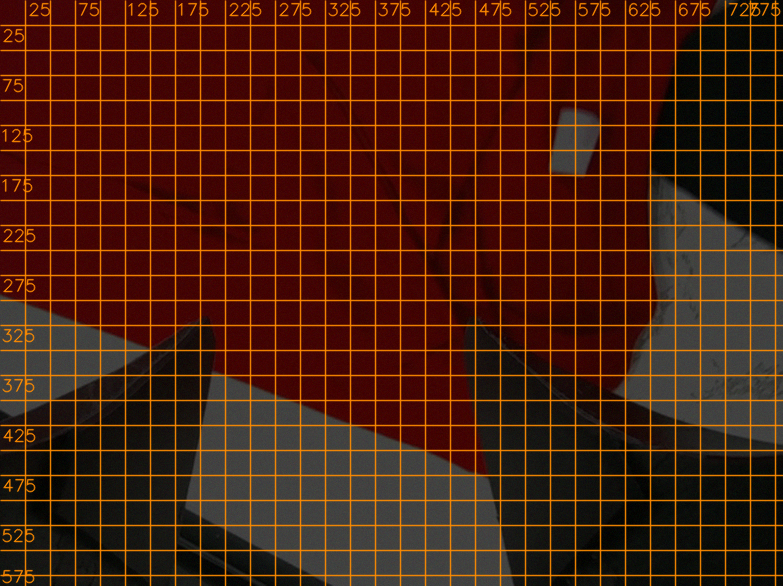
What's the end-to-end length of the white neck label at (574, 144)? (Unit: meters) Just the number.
0.027
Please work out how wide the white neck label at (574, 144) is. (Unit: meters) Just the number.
0.016
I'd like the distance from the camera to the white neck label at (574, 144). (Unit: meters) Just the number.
0.216
